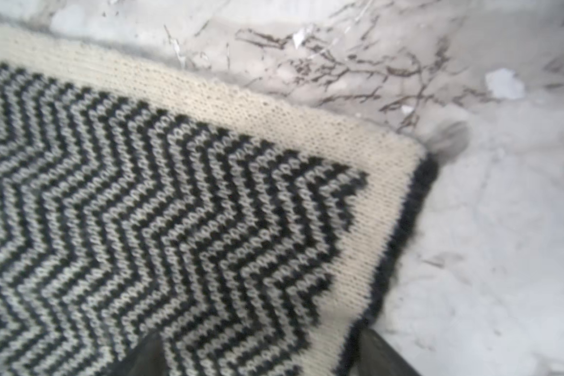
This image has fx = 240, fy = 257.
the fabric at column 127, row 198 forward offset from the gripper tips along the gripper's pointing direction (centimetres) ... 3
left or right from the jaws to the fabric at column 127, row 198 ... left
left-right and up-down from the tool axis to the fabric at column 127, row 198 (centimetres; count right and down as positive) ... -6, -4
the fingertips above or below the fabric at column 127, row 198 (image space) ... below
